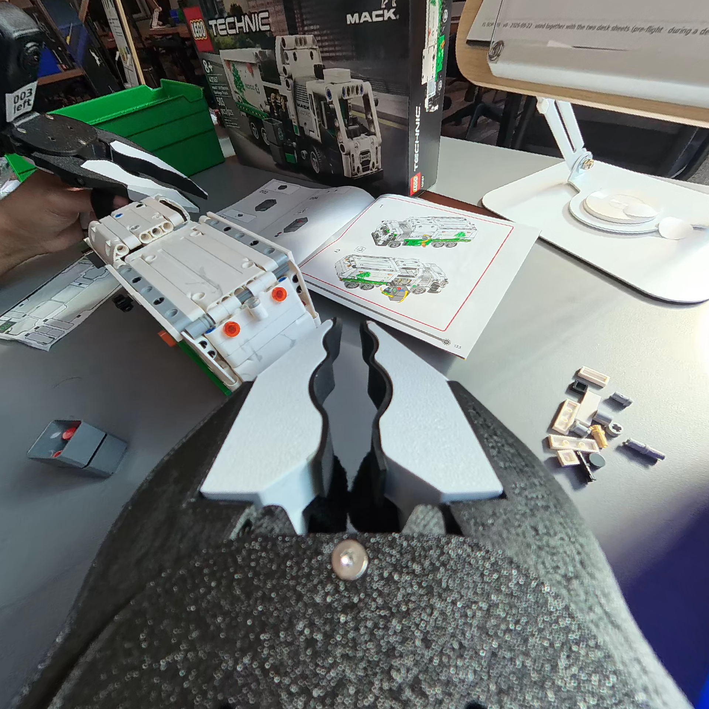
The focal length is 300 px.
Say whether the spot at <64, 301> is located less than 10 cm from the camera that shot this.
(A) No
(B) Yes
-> (A) No
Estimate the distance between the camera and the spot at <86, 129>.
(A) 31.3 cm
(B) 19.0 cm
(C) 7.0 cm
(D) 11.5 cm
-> (A) 31.3 cm
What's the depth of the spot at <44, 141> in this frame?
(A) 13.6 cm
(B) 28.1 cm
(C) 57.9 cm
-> (B) 28.1 cm
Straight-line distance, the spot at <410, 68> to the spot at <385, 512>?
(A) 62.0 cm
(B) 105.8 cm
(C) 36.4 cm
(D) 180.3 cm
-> (C) 36.4 cm
